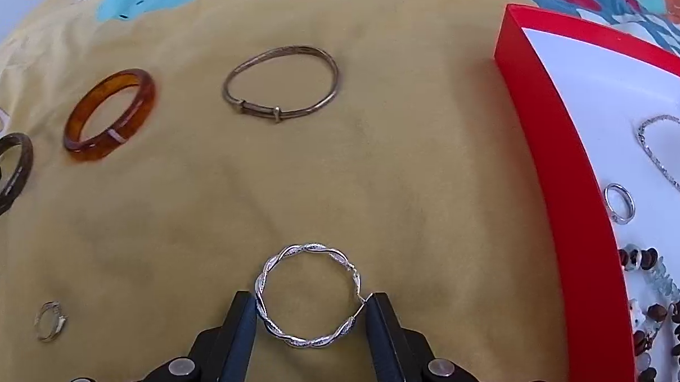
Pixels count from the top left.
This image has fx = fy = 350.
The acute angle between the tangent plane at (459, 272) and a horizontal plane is 0°.
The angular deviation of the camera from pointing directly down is 35°.
